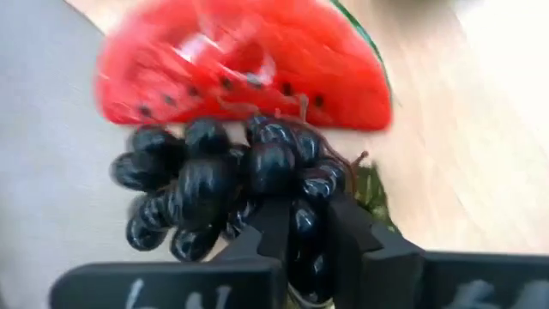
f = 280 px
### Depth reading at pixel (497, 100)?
That's 14.7 cm.

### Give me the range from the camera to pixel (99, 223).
The camera is 16.3 cm from pixel (99, 223).

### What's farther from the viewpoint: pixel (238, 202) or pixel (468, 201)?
Pixel (468, 201) is farther.

